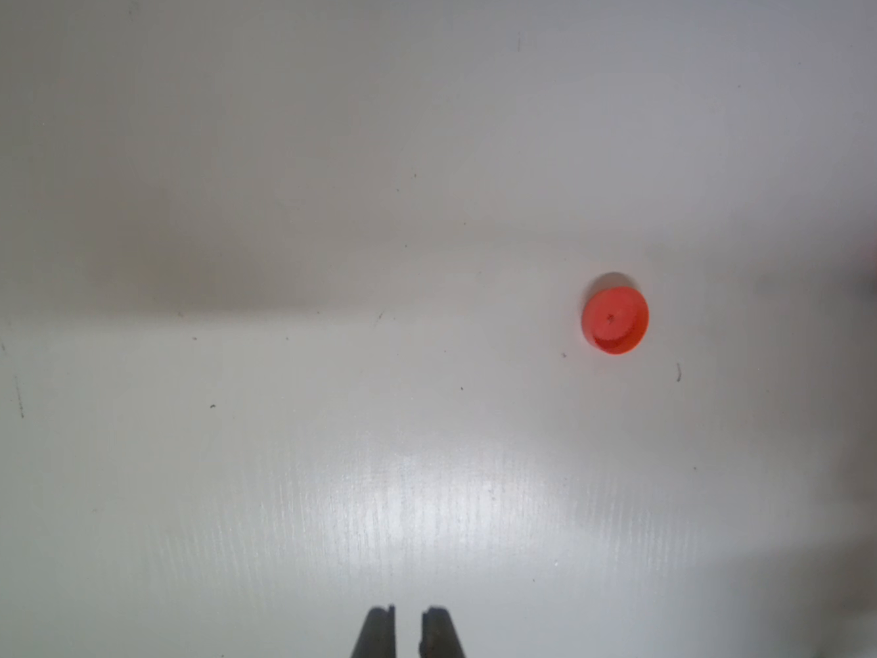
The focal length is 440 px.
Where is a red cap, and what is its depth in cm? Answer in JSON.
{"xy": [616, 319], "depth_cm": 18.7}
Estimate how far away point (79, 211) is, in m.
0.155
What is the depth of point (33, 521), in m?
0.176
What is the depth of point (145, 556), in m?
0.186
